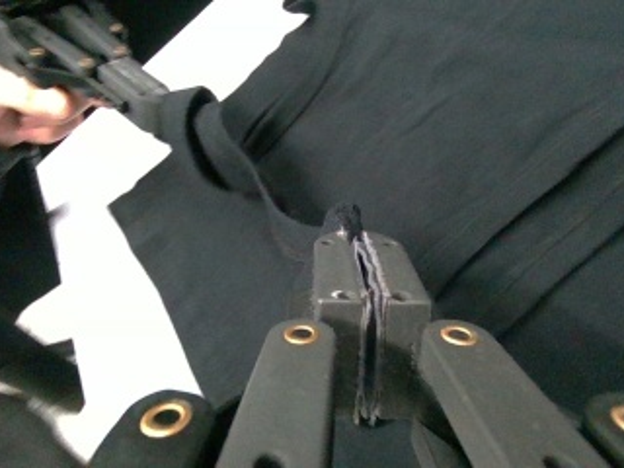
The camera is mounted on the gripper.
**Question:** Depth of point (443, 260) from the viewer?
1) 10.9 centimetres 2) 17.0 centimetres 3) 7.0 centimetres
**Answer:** 2

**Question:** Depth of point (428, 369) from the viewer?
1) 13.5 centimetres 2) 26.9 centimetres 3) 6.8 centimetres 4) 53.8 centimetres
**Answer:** 3

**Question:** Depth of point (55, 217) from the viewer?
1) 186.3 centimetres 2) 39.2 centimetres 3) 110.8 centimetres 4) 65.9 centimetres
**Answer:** 2

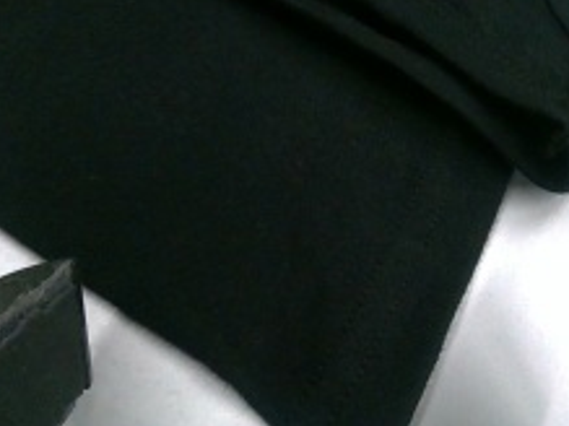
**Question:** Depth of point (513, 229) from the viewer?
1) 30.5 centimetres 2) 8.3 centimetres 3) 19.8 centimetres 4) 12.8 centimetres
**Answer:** 4

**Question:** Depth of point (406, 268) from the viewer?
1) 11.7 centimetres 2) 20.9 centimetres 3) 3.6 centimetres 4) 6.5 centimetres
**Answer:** 1

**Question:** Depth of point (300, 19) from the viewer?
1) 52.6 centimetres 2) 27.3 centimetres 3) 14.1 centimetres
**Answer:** 3

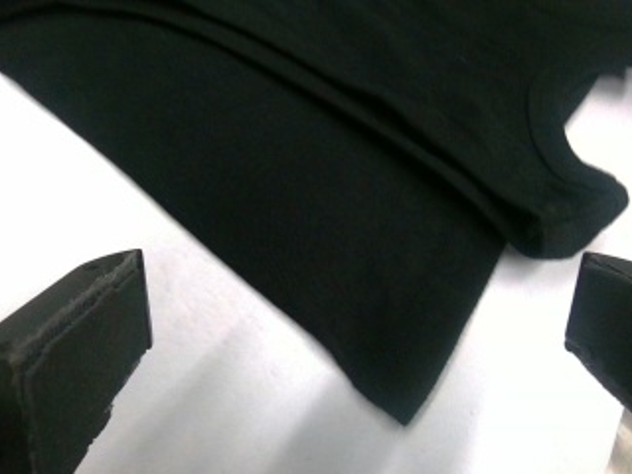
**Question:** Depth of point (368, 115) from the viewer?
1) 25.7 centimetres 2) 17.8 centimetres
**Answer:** 2

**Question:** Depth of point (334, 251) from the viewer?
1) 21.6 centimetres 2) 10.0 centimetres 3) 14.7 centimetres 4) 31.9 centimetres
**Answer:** 3

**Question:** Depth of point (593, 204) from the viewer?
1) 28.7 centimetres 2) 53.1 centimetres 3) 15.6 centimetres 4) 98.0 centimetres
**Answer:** 3

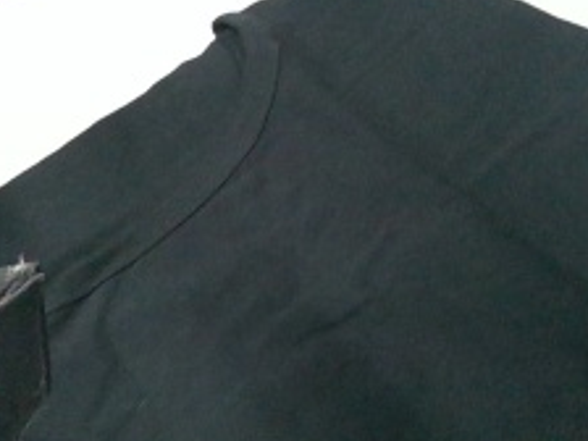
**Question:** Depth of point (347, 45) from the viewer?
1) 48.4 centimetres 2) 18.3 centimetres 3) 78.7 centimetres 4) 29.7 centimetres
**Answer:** 4

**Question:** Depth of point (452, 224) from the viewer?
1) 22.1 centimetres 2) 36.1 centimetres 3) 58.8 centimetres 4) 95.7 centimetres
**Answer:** 1

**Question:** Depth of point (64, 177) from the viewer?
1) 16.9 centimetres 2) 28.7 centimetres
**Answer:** 2

